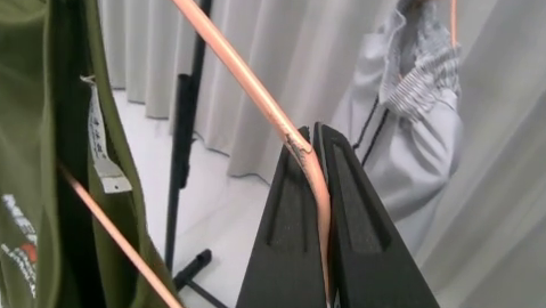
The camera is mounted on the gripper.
**Question:** Which one is more distant from the lens: the spot at pixel (391, 187) or the spot at pixel (230, 210)? Tell me briefly.
**Answer:** The spot at pixel (230, 210) is the farther one.

**Question:** What's the z-distance of the spot at pixel (469, 11) from the camera? Tell me briefly.
**Answer:** It's 0.939 m away.

**Question:** the depth at the spot at pixel (463, 267)? Tell me briefly.
**Answer:** 1.220 m from the camera.

**Question:** What's the depth to the spot at pixel (497, 219)? Tell me briefly.
**Answer:** Its depth is about 1.098 m.

